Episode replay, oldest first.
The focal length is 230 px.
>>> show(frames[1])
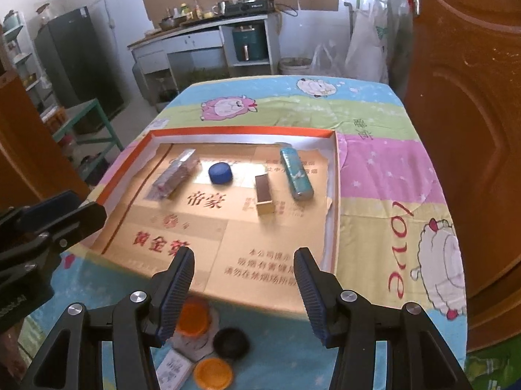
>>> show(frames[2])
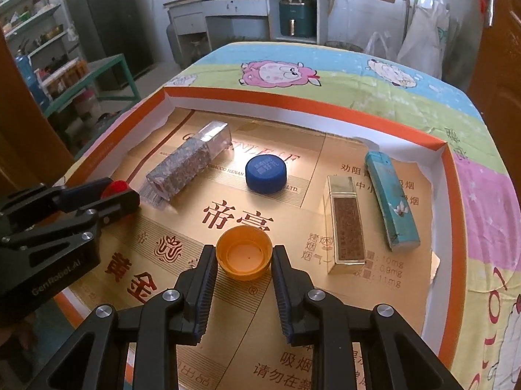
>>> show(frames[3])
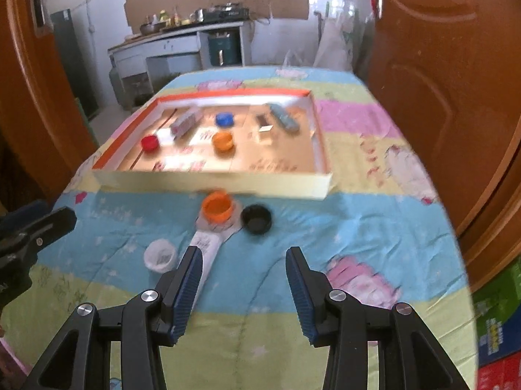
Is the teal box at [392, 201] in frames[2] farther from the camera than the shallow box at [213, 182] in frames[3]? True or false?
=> false
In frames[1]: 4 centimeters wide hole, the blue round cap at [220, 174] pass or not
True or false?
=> true
